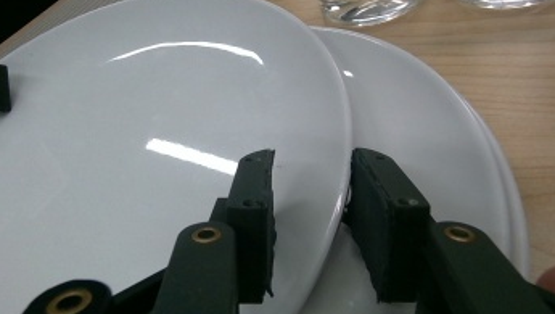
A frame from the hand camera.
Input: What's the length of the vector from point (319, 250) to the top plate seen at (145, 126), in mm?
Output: Estimated: 126 millimetres.
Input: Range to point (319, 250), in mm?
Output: That's 84 millimetres.
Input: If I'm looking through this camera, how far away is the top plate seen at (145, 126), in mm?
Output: I'd say 177 millimetres.
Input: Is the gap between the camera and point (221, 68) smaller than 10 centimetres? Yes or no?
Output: No
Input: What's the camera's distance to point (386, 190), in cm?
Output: Its depth is about 7.3 centimetres.
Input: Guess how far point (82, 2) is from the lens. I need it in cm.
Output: 43.6 centimetres or so.
